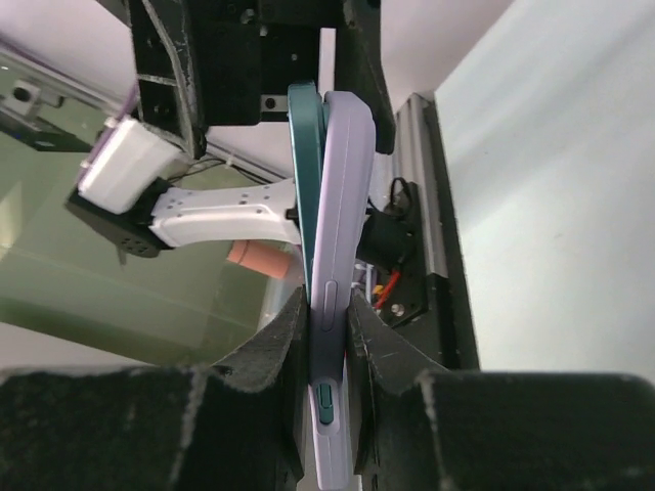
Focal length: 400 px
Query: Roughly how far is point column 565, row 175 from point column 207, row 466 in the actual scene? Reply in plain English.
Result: From point column 565, row 175 to point column 207, row 466 it is 0.366m.
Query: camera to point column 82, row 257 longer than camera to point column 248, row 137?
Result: yes
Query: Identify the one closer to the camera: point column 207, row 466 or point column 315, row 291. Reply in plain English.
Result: Between point column 207, row 466 and point column 315, row 291, the one that comes first in depth is point column 207, row 466.
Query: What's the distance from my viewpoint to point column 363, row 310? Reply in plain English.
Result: Relative to the camera, point column 363, row 310 sits at a depth of 0.115m.
